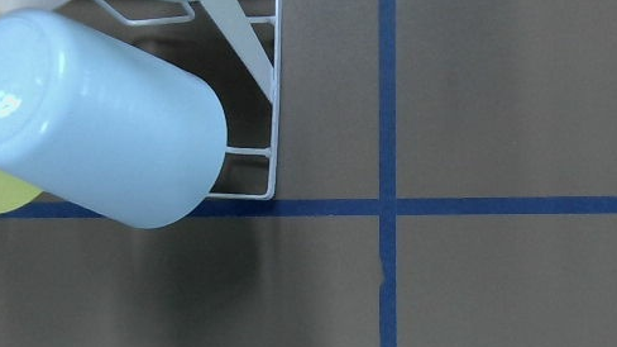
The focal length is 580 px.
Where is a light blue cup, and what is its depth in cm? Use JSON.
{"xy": [67, 108], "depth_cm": 18.9}
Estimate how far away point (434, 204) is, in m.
0.336
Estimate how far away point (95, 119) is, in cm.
19.8
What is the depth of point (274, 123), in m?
0.336
